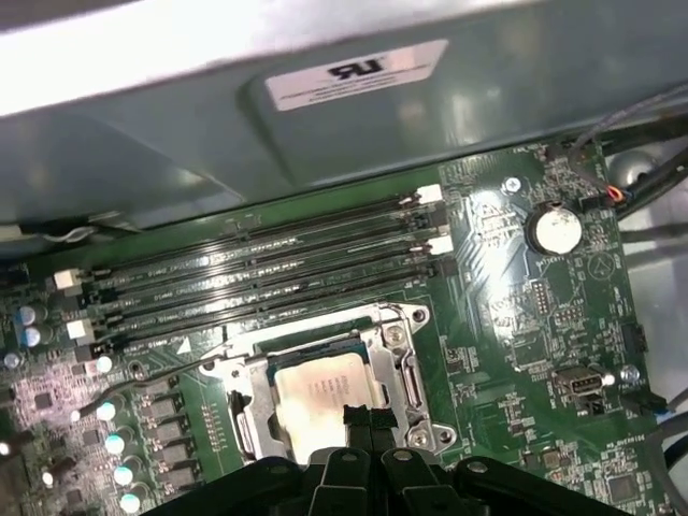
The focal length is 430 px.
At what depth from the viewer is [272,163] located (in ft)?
0.418

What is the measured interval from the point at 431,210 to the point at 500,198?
39mm

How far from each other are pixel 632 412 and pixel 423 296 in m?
0.110

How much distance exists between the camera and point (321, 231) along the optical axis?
7.29 inches

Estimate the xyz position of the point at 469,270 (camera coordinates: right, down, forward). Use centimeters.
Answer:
(5.6, 0.3, 18.9)

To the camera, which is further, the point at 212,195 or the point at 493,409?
the point at 493,409

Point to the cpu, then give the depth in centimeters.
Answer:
(317, 388), 18.1 centimeters

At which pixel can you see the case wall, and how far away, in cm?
(321, 129), 10.3 cm

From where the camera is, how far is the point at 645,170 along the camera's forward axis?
0.202 meters

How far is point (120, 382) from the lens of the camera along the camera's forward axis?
188 millimetres

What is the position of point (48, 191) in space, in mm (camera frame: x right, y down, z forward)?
(-78, -19, 112)

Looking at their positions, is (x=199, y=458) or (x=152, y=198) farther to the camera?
(x=199, y=458)

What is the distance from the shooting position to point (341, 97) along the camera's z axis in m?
0.084

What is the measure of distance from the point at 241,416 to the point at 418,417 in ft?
0.253

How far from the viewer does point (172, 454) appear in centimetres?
18.2

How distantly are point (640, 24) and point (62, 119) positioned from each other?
107 millimetres

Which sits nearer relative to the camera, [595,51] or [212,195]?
[595,51]

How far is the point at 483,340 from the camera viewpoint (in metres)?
0.190

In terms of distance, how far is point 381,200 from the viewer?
184 mm
